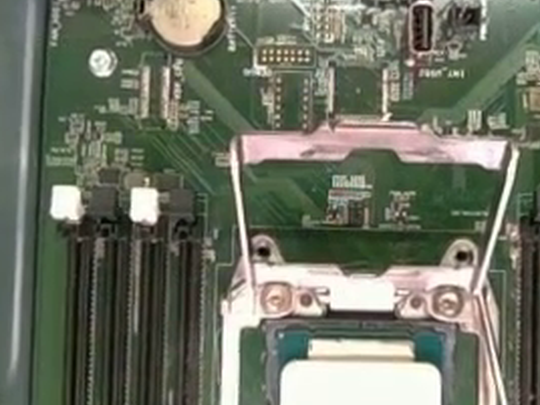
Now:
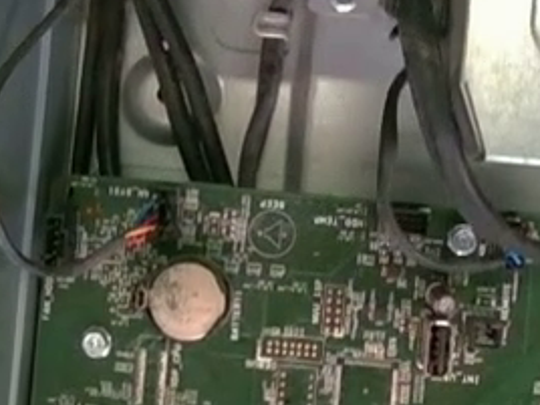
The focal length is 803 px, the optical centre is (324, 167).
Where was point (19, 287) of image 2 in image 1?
[28, 4]
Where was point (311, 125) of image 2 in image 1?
out of view
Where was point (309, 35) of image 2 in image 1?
out of view
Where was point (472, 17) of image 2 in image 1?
out of view
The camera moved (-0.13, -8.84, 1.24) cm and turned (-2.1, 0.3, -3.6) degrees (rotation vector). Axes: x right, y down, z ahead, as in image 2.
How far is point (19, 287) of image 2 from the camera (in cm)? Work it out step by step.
Match in image 1: (28, 4)
Lens distortion: small
Without the rotation = (28, 4) rotated by (2.1, -0.3, 3.6) degrees = (33, -46)
Parallax in y = -46 - 287 = -333 px
Pixels from centre = -46 - 167 = -213 px
Depth = (focal length * move down - pixels from centre * move ahead) / parallax = (803 * (-8.84) - (-213) * 1.24) / (-333) = (-7098.52 - (-264.12)) / (-333) = -6834.4 / (-333) = 20.5 cm
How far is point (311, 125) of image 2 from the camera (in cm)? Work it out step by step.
Match in image 1: out of view, so can't triangulate
Depth ≈ 22.7 cm
